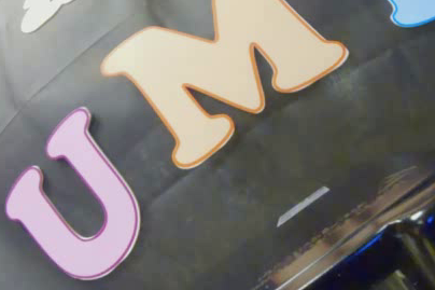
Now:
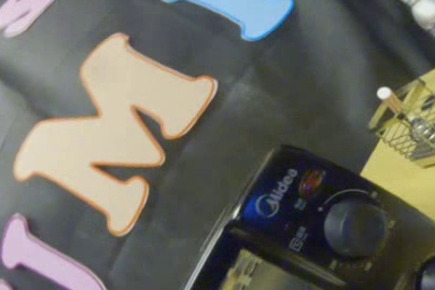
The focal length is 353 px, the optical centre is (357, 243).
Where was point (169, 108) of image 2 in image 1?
[289, 60]
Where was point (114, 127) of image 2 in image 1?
[225, 58]
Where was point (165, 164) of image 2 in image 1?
[261, 114]
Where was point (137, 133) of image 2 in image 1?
[246, 72]
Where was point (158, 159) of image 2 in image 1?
[257, 106]
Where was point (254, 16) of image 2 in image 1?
[410, 3]
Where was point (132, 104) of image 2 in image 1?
[254, 42]
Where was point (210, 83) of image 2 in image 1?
[341, 51]
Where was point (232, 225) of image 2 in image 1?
[403, 229]
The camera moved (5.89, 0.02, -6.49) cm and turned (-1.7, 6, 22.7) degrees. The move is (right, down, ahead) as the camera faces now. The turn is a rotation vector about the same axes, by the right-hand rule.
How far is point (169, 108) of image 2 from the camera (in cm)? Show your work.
In image 1: (289, 60)
Lens distortion: too large to triangulate
Estimated depth: about 55.6 cm
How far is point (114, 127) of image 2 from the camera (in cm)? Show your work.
In image 1: (225, 58)
Lens distortion: too large to triangulate
Estimated depth: about 51.3 cm
